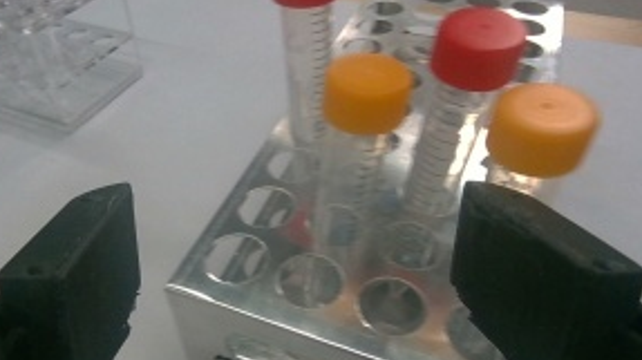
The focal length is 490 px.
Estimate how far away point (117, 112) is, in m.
0.333
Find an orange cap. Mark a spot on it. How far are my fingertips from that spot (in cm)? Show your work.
Where the fingertips would meet: at (299, 247), depth ≈ 11.2 cm
Orange cap: at (367, 79), depth ≈ 11.3 cm
Forward = object depth - fingertip depth = 11.3 - 11.2 = 0.1 cm
Right of the fingertips ≈ 1.6 cm
Down from the fingertips ≈ -3.9 cm
Total distance = √(forward² + right² + down²) = √(0.1² + 1.6² + (-3.9)²) = 4.2 cm
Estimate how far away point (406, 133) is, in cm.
18.6
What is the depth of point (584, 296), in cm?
7.0
